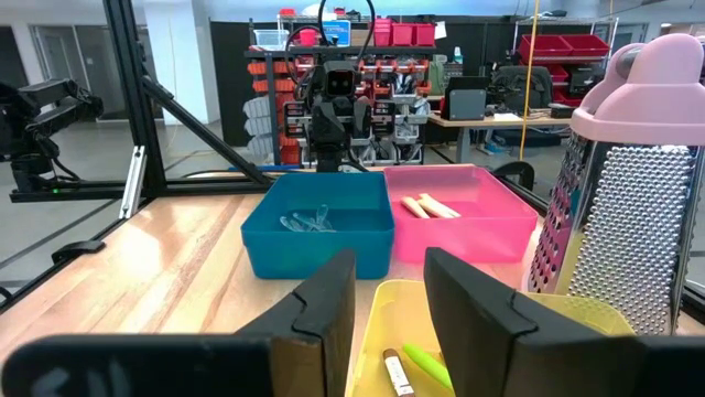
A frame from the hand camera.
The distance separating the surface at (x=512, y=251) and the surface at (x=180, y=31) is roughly 14 feet.
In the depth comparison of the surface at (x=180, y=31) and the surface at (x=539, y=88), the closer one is the surface at (x=539, y=88).
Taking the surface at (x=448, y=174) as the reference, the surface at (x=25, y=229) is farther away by 6 feet.
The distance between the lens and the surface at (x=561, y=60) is 12 feet.
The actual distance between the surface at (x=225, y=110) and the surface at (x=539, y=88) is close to 10 feet.
